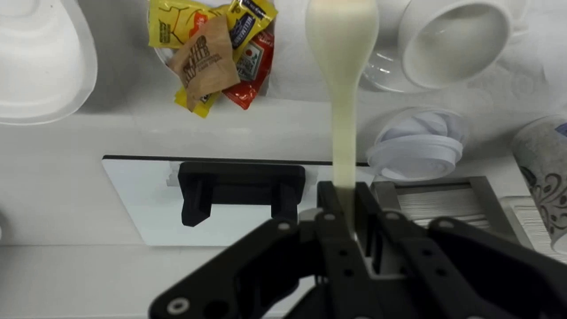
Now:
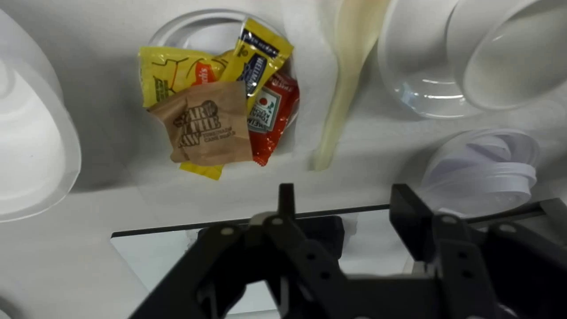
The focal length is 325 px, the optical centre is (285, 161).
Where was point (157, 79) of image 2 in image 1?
[161, 23]
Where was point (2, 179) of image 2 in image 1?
[20, 88]
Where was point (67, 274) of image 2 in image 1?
[57, 189]
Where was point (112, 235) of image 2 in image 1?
[104, 156]
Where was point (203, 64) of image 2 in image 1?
[201, 14]
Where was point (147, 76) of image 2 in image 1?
[154, 19]
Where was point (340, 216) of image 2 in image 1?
[304, 166]
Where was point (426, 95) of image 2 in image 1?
[379, 68]
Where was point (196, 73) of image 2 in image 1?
[194, 21]
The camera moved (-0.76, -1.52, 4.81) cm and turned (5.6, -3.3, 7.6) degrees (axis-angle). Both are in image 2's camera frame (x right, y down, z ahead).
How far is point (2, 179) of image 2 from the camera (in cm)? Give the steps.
Same point in image 1: (20, 88)
Lens distortion: small
Without the rotation = (20, 88) rotated by (-5.6, 3.3, -7.6) degrees = (48, 155)
Shift in x = 48 − 2 = 46 px
Pixels from centre = 48 − 285 = -237 px
Depth = (focal length × move right − pixels from centre × move ahead) / shift = (325 × (-0.76) − (-237) × 4.81) / 46 = (-247 − (-1139.97)) / 46 = 892.97 / 46 = 19.4 cm
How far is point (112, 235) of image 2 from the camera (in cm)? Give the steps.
Same point in image 1: (104, 156)
Lens distortion: small
Without the rotation = (104, 156) rotated by (-5.6, 3.3, -7.6) degrees = (130, 210)
Shift in y = 210 − 235 = -25 px
Pixels from centre = 210 − 161 = 49 px
Depth = (focal length × move down − pixels from centre × move ahead) / shift = (325 × (-1.52) − 49 × 4.81) / (-25) = (-494 − 235.69) / (-25) = -729.69 / (-25) = 29.2 cm
